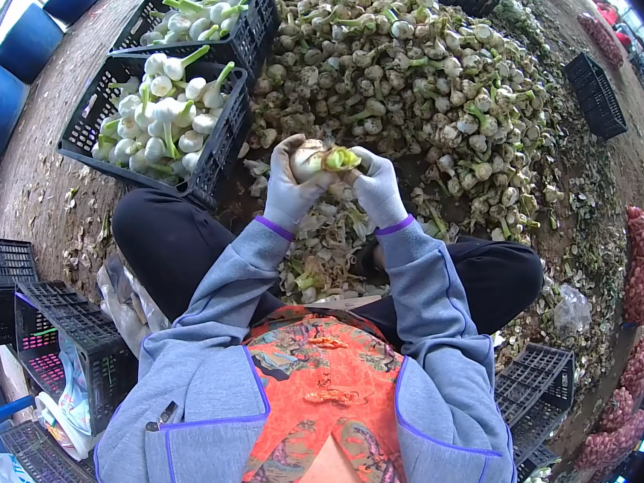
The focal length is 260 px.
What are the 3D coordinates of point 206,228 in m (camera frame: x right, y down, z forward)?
(-0.182, -0.020, 0.387)

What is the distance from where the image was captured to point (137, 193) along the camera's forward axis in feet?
1.03

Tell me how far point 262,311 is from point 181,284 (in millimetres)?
165

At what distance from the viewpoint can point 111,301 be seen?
592 millimetres

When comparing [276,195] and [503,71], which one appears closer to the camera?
[276,195]

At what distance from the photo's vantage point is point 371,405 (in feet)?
0.68

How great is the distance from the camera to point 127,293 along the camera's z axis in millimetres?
622

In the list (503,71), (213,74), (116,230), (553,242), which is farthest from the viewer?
(553,242)

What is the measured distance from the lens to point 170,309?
0.37m

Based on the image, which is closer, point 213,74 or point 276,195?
point 276,195

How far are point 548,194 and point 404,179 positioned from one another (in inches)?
26.18

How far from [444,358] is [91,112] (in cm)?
101.8

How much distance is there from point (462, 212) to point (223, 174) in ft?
2.49

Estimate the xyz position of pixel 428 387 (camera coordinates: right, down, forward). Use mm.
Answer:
(112, 149, 223)

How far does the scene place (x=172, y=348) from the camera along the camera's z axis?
0.26 metres

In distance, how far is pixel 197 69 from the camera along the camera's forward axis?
1.569ft

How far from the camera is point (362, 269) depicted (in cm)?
72.2

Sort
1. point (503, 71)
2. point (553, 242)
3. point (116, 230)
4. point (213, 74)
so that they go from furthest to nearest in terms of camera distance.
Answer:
1. point (553, 242)
2. point (503, 71)
3. point (213, 74)
4. point (116, 230)

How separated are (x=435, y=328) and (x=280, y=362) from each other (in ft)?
0.75

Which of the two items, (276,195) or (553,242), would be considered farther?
(553,242)

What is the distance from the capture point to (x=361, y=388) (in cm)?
22.9

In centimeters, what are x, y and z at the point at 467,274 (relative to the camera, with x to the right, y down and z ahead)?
(25.8, 5.8, 41.2)

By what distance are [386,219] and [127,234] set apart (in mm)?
386
